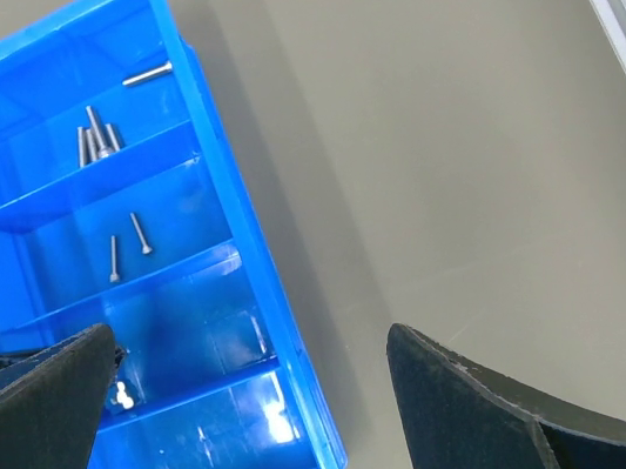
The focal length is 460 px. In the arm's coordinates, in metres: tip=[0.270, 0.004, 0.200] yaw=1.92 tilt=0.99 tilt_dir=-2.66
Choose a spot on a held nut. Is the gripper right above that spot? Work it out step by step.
Held nut: pixel (122, 393)
Going straight down, the gripper lands at: (290, 325)
Offset right in the image ≈ -0.138 m
Offset up in the image ≈ -0.054 m
Image right, in the arm's axes = (cos(yaw), sin(yaw)) = (cos(1.92), sin(1.92)) = (-0.342, 0.940)
Image up, in the arm's axes = (-sin(yaw), cos(yaw)) = (-0.940, -0.342)
Move = offset right × image right + offset up × image up = -0.138 × (-0.342, 0.940) + (-0.054) × (-0.940, -0.342) = (0.098, -0.111) m
Target = tip + move = (0.270, 0.004) + (0.098, -0.111) = (0.368, -0.107) m
Length of the move = √(0.098² + (-0.111)²) = 0.148 m
Lined up (within 0.02 m)? 0.148 ≥ 0.02, so no
